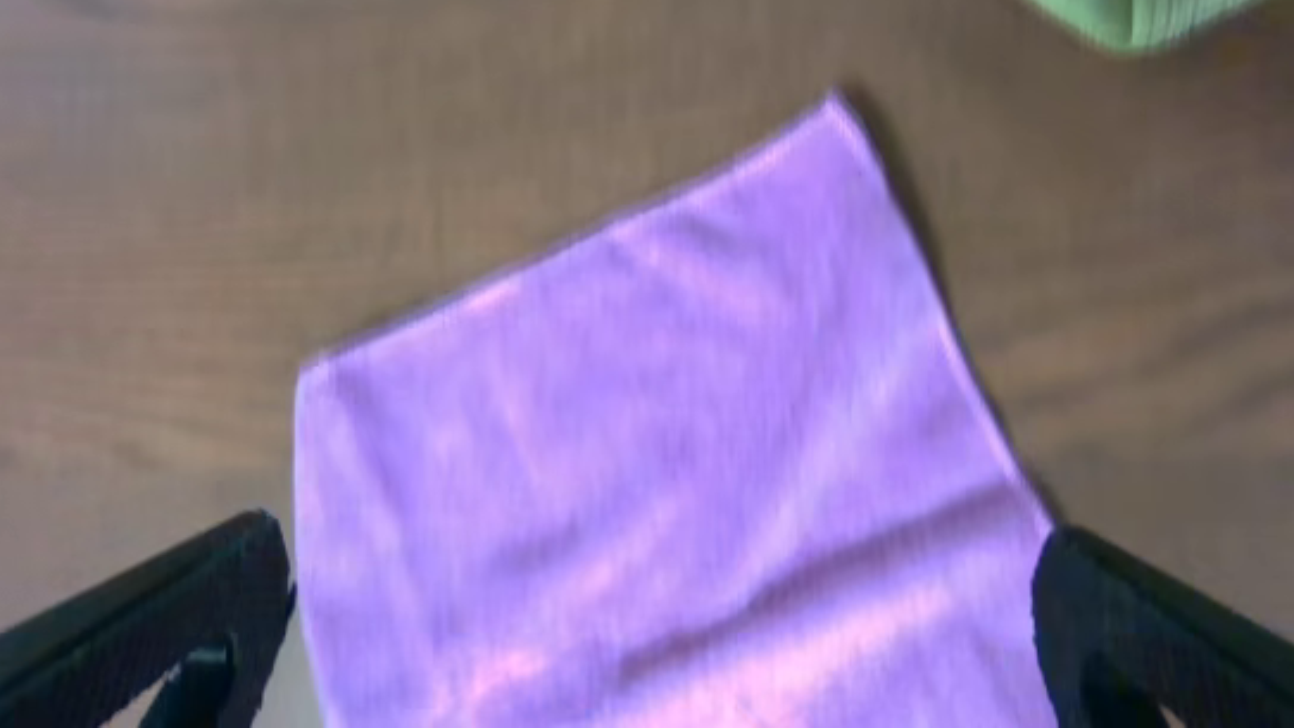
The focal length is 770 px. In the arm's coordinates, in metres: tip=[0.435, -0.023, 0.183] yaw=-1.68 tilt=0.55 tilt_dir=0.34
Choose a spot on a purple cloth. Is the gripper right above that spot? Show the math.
Purple cloth: pixel (669, 512)
Where the gripper would land: (792, 425)
Gap right in the image ≈ -0.046 m
Gap up in the image ≈ -0.034 m
Image right, in the arm's axes = (cos(yaw), sin(yaw)) = (cos(-1.68), sin(-1.68)) = (-0.109, -0.994)
Image up, in the arm's axes = (-sin(yaw), cos(yaw)) = (0.994, -0.109)
Move = gap right × image right + gap up × image up = -0.046 × (-0.109, -0.994) + (-0.034) × (0.994, -0.109) = (-0.029, 0.049) m
Target = tip + move = (0.435, -0.023) + (-0.029, 0.049) = (0.406, 0.026) m
Distance to move = √((-0.029)² + 0.049²) = 0.057 m
Lined up (within 0.02 m)? 0.057 ≥ 0.02, so no
